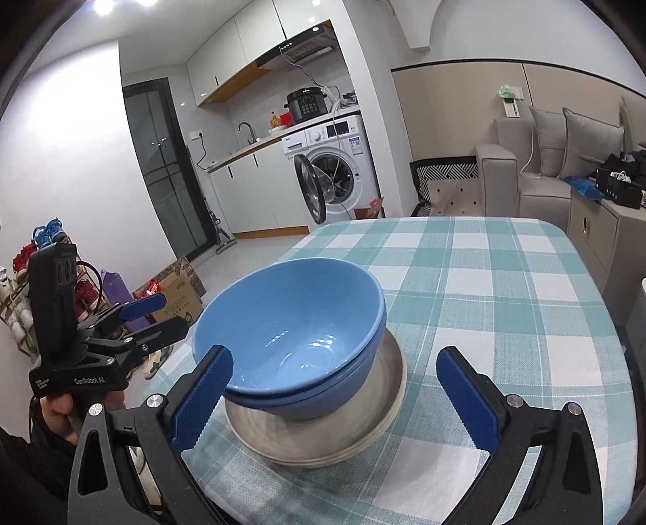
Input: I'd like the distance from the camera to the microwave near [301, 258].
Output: I can't see the microwave here.
Input: Give me the range from the camera to the spot at pixel [215, 166].
Output: 213 cm
Input: Is the spot at pixel [399, 173] nearer than 95 cm to the camera or not? Write 1 for yes and 0 for no.
Output: 0
Input: Do you see a teal checked cloth anywhere? Write 1 for yes and 0 for no.
Output: 1
